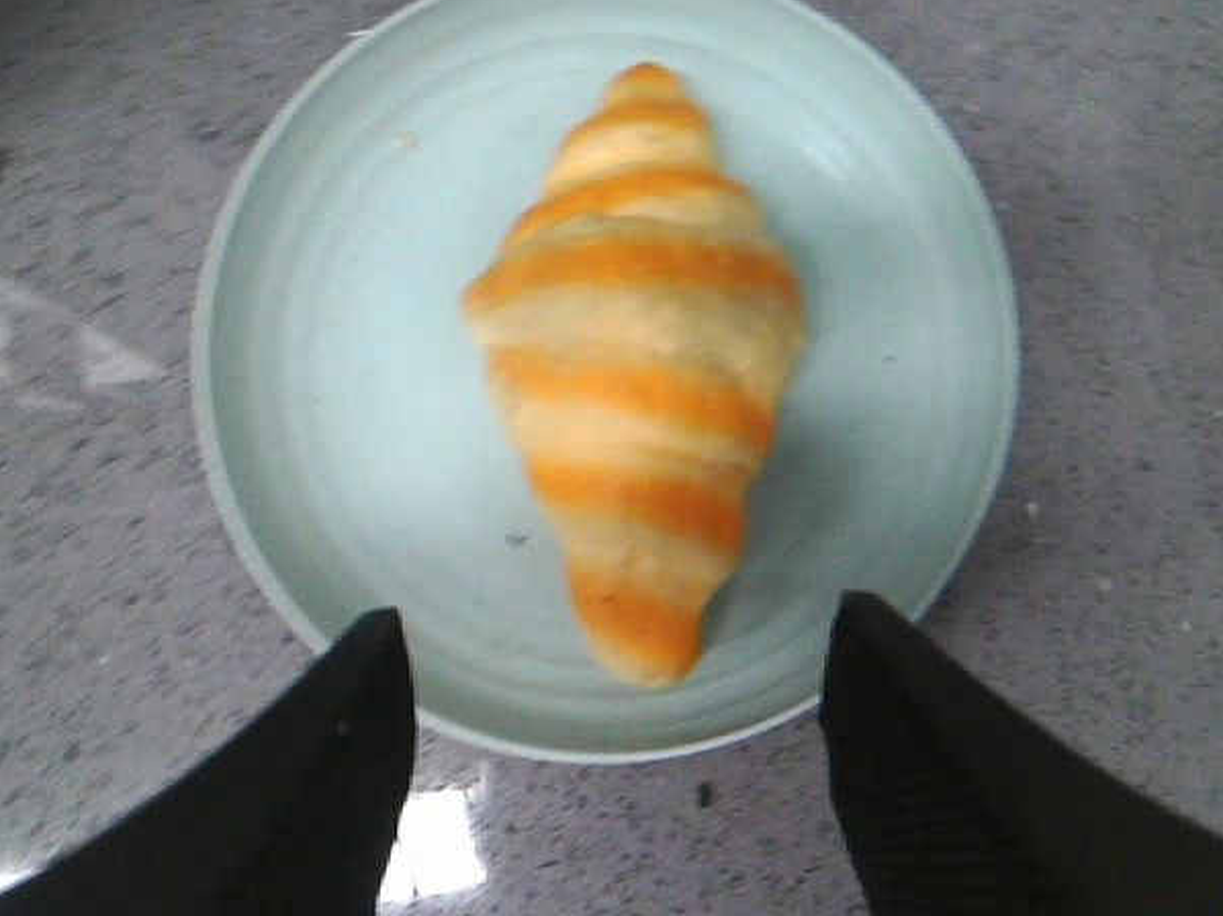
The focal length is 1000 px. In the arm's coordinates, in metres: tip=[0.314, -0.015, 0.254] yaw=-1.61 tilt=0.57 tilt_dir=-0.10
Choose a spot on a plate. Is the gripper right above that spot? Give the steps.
Plate: at (367, 481)
Where the gripper would land: (612, 645)
Error right in the image ≈ -0.062 m
Error up in the image ≈ 0.043 m
Image right, in the arm's axes = (cos(yaw), sin(yaw)) = (cos(-1.61), sin(-1.61)) = (-0.039, -0.999)
Image up, in the arm's axes = (-sin(yaw), cos(yaw)) = (0.999, -0.039)
Move = error right * image right + error up * image up = -0.062 * (-0.039, -0.999) + 0.043 * (0.999, -0.039) = (0.045, 0.060) m
New position = tip + move = (0.314, -0.015) + (0.045, 0.060) = (0.359, 0.045) m
Distance to move = sqrt(0.045^2 + 0.060^2) = 0.075 m
Lined up (within 0.02 m)? 0.075 >= 0.02, so no
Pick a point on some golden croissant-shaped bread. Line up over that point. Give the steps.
Golden croissant-shaped bread: at (635, 307)
Where the gripper would land: (612, 645)
Error right in the image ≈ 0.007 m
Error up in the image ≈ 0.074 m
Image right, in the arm's axes = (cos(yaw), sin(yaw)) = (cos(-1.61), sin(-1.61)) = (-0.039, -0.999)
Image up, in the arm's axes = (-sin(yaw), cos(yaw)) = (0.999, -0.039)
Move = error right * image right + error up * image up = 0.007 * (-0.039, -0.999) + 0.074 * (0.999, -0.039) = (0.074, -0.010) m
New position = tip + move = (0.314, -0.015) + (0.074, -0.010) = (0.388, -0.025) m
Distance to move = sqrt(0.074^2 + (-0.010)^2) = 0.075 m
Lined up before the move (within 0.02 m)? 0.075 >= 0.02, so no
